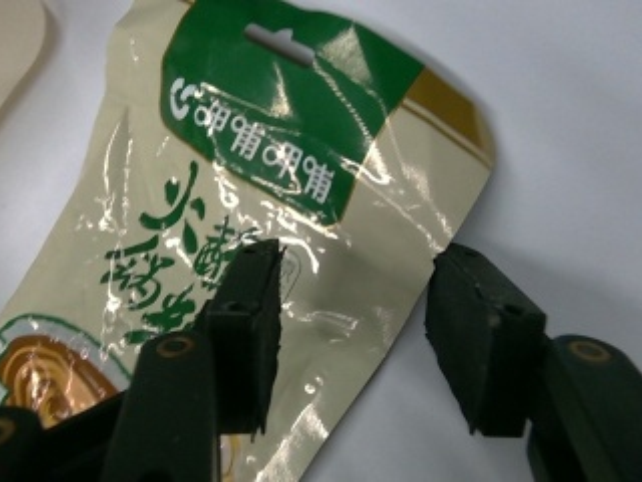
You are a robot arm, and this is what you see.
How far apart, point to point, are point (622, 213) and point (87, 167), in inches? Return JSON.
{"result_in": 6.3}
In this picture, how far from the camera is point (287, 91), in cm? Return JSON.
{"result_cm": 11.7}
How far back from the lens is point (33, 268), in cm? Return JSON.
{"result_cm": 14.3}
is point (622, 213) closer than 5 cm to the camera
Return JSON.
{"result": false}
